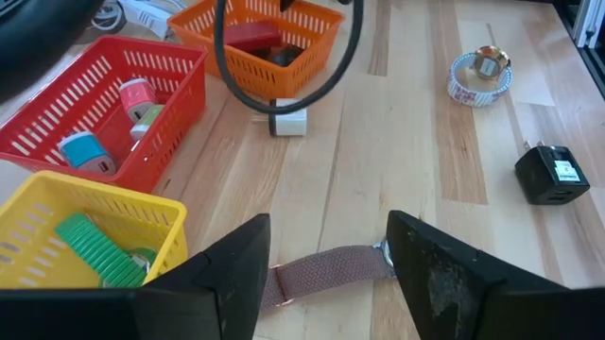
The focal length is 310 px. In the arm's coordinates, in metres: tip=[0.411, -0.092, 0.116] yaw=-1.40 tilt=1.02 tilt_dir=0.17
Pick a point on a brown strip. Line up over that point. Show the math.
Brown strip: at (331, 269)
Where the gripper would land: (319, 315)
Error right in the image ≈ 0.007 m
Error up in the image ≈ 0.024 m
Image right, in the arm's axes = (cos(yaw), sin(yaw)) = (cos(-1.40), sin(-1.40)) = (0.170, -0.985)
Image up, in the arm's axes = (-sin(yaw), cos(yaw)) = (0.985, 0.170)
Move = error right × image right + error up × image up = 0.007 × (0.170, -0.985) + 0.024 × (0.985, 0.170) = (0.025, -0.003) m
Target = tip + move = (0.411, -0.092) + (0.025, -0.003) = (0.436, -0.095) m
Length of the move = √(0.025² + (-0.003)²) = 0.025 m
Already lined up (within 0.02 m)? 0.025 ≥ 0.02, so no
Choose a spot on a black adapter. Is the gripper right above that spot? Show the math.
Black adapter: at (548, 175)
Where the gripper would land: (319, 315)
Error right in the image ≈ 0.177 m
Error up in the image ≈ 0.091 m
Image right, in the arm's axes = (cos(yaw), sin(yaw)) = (cos(-1.40), sin(-1.40)) = (0.170, -0.985)
Image up, in the arm's axes = (-sin(yaw), cos(yaw)) = (0.985, 0.170)
Move = error right × image right + error up × image up = 0.177 × (0.170, -0.985) + 0.091 × (0.985, 0.170) = (0.120, -0.159) m
Target = tip + move = (0.411, -0.092) + (0.120, -0.159) = (0.531, -0.251) m
Length of the move = √(0.120² + (-0.159)²) = 0.199 m
Lined up (within 0.02 m)? 0.199 ≥ 0.02, so no
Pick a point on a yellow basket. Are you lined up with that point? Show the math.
Yellow basket: at (57, 212)
Where the gripper would land: (319, 315)
Error right in the image ≈ -0.183 m
Error up in the image ≈ 0.057 m
Image right, in the arm's axes = (cos(yaw), sin(yaw)) = (cos(-1.40), sin(-1.40)) = (0.170, -0.985)
Image up, in the arm's axes = (-sin(yaw), cos(yaw)) = (0.985, 0.170)
Move = error right × image right + error up × image up = -0.183 × (0.170, -0.985) + 0.057 × (0.985, 0.170) = (0.025, 0.190) m
Target = tip + move = (0.411, -0.092) + (0.025, 0.190) = (0.436, 0.098) m
Length of the move = √(0.025² + 0.190²) = 0.192 m
Lined up (within 0.02 m)? 0.192 ≥ 0.02, so no
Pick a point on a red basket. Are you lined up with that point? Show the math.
Red basket: at (86, 86)
Where the gripper would land: (319, 315)
Error right in the image ≈ -0.213 m
Error up in the image ≈ 0.185 m
Image right, in the arm's axes = (cos(yaw), sin(yaw)) = (cos(-1.40), sin(-1.40)) = (0.170, -0.985)
Image up, in the arm's axes = (-sin(yaw), cos(yaw)) = (0.985, 0.170)
Move = error right × image right + error up × image up = -0.213 × (0.170, -0.985) + 0.185 × (0.985, 0.170) = (0.146, 0.241) m
Target = tip + move = (0.411, -0.092) + (0.146, 0.241) = (0.557, 0.149) m
Length of the move = √(0.146² + 0.241²) = 0.282 m
Lined up (within 0.02 m)? 0.282 ≥ 0.02, so no
